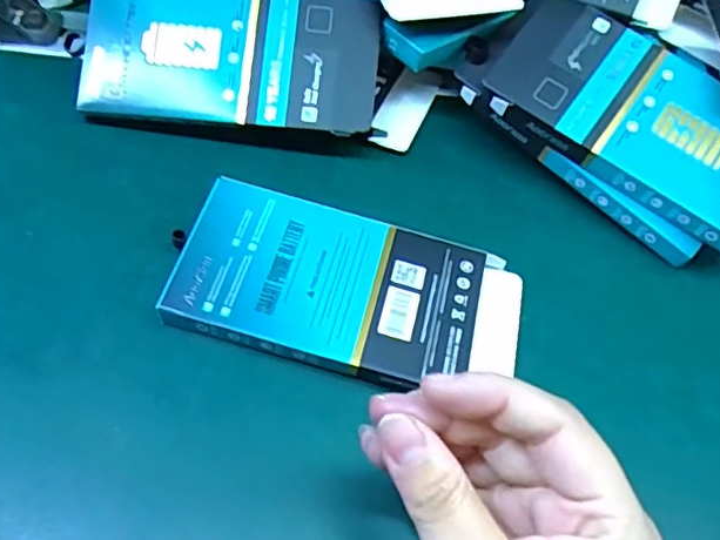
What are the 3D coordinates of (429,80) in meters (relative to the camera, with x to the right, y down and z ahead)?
(0.041, -0.114, 0.399)

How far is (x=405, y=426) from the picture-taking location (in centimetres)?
19.7

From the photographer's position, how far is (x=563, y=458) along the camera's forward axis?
7.69 inches

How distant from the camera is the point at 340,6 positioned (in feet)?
1.148

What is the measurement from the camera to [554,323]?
31.3cm

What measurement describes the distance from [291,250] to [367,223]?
4.0cm

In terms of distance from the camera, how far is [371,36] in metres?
0.349

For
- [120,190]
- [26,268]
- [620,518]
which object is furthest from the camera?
[120,190]

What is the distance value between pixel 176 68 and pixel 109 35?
4.1cm

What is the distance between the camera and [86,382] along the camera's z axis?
0.875 feet

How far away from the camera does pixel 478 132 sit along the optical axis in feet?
1.246

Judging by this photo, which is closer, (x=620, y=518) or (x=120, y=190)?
(x=620, y=518)

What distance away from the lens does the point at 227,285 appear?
0.286 metres

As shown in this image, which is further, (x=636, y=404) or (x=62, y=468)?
(x=636, y=404)

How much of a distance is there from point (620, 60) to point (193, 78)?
22.2 centimetres

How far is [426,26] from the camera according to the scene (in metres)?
0.350

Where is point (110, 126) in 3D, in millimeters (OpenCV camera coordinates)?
(-134, -78, 347)

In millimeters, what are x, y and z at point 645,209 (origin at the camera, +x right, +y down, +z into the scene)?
(142, -30, 338)

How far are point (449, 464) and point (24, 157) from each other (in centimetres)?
26.4

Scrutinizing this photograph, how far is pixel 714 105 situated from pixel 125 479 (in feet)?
1.088

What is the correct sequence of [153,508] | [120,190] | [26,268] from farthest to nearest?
1. [120,190]
2. [26,268]
3. [153,508]

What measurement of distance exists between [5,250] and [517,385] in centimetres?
24.0
